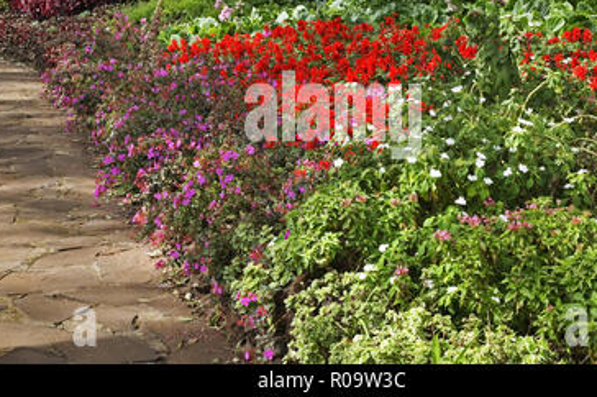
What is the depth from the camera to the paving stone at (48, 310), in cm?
332.2
